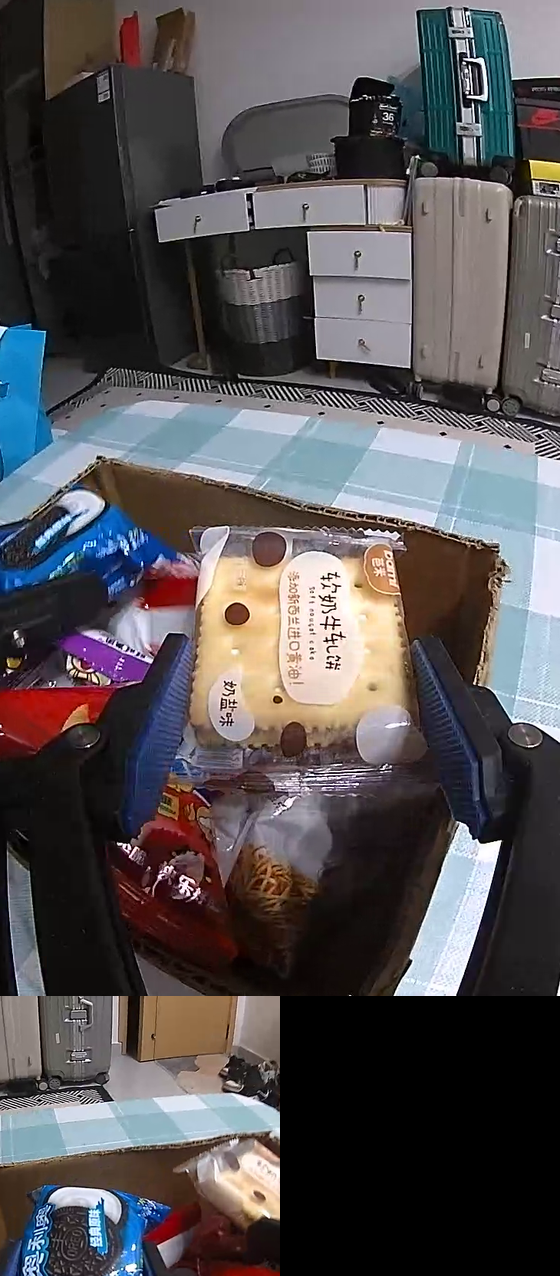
Question: In this image, is the Oreo pack at (85, 1250) over 0.07 m away from the camera?
A. No
B. Yes
Answer: B

Question: Is the point at (242, 1225) in excess of 0.071 m from the lens?
A. No
B. Yes
Answer: B

Question: Measure the Oreo pack at (85, 1250) to the point at (192, 1087), straight line.
A. 2.056 m
B. 3.321 m
C. 8.661 m
D. 5.363 m
Answer: A

Question: What's the distance from my viewpoint to the point at (273, 1241)?
A. 0.212 m
B. 0.040 m
C. 0.070 m
D. 0.122 m
Answer: D

Question: What's the as-the-crow-flies distance from the point at (152, 1050) to the point at (242, 1225)?
A. 2.564 m
B. 1.233 m
C. 5.332 m
Answer: A

Question: The point at (273, 1241) from the point at (127, 1275), distance?
A. 0.146 m
B. 0.031 m
C. 0.067 m
D. 0.315 m
Answer: C

Question: What's the camera depth reading for the point at (167, 1241)?
A. 0.173 m
B. 0.042 m
C. 0.085 m
D. 0.350 m
Answer: A

